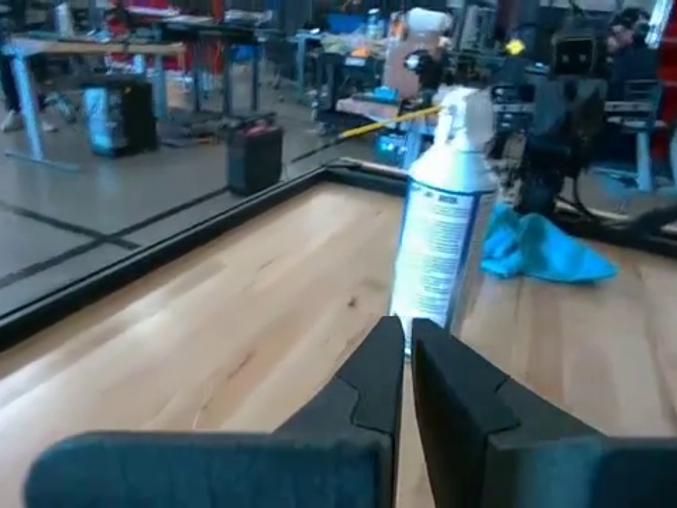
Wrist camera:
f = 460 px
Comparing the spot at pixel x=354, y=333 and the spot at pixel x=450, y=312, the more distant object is the spot at pixel x=354, y=333.
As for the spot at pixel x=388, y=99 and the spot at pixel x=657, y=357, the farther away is the spot at pixel x=388, y=99.
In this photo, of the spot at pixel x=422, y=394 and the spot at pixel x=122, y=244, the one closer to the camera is the spot at pixel x=422, y=394.
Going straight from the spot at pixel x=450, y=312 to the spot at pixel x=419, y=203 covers 0.097 meters.
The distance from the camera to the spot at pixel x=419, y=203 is 0.348 meters.
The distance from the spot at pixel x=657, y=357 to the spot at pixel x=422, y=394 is 0.466 meters.
